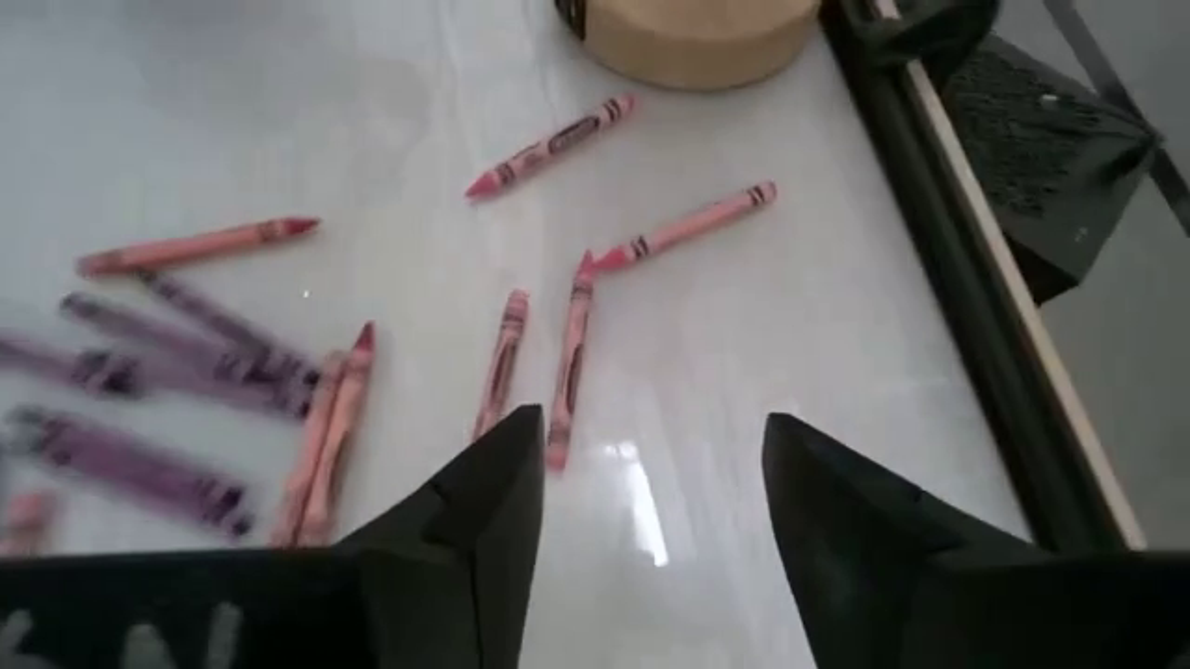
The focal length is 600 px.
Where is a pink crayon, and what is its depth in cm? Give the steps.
Location: (540, 155)
Edge pixels: (469, 196), (633, 98)
Span in the image = sqrt((633 - 469)^2 + (196 - 98)^2) = 191 px
Physical span ≈ 9.4 cm
Distance = focal length * physical span / span in the image = 600 * 9.4 / 191 = 29.5 cm
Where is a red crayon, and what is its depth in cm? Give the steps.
Location: (171, 251)
Edge pixels: (79, 269), (316, 225)
Span in the image = sqrt((316 - 79)^2 + (269 - 225)^2) = 241 px
Physical span ≈ 9.5 cm
Distance = focal length * physical span / span in the image = 600 * 9.5 / 241 = 23.7 cm
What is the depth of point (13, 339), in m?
0.233
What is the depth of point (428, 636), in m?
0.046
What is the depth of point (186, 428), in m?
0.231
